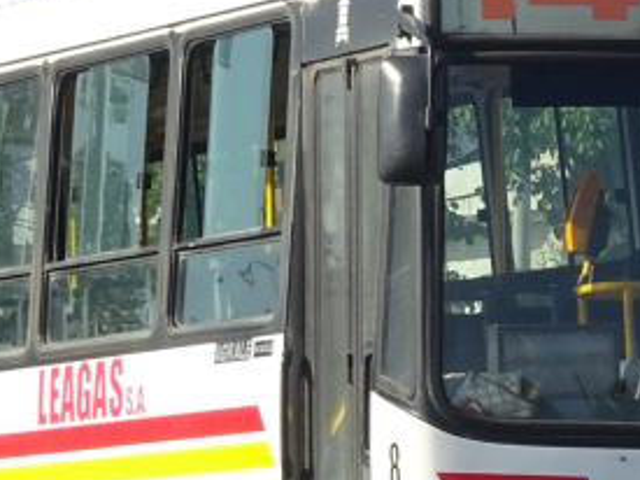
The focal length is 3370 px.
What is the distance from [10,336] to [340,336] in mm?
2463

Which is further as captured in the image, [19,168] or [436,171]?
[19,168]

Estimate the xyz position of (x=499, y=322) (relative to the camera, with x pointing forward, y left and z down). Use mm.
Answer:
(11073, -590, 272)

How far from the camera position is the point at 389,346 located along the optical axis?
1128 centimetres

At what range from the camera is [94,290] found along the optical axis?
13.2 metres

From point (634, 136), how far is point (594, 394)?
2.90 ft

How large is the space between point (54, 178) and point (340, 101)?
6.93 ft

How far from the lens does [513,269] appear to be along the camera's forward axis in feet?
36.4

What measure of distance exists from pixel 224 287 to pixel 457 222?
1475mm

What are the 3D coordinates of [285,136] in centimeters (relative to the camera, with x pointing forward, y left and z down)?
(1213, 13, -37)

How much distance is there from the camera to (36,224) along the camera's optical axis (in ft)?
44.7

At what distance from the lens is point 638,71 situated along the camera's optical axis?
11.3 metres

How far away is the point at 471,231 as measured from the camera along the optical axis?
11.1 m

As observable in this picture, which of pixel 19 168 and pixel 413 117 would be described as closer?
pixel 413 117

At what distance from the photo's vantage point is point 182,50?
12.9m

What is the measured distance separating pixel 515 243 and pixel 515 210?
0.37ft

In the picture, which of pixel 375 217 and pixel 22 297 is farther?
pixel 22 297

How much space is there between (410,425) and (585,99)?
48.5 inches

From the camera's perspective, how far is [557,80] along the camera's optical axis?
36.8 ft

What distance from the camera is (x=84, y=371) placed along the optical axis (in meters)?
13.1

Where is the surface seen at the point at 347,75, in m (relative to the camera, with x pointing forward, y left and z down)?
(11.81, -0.10, -0.57)
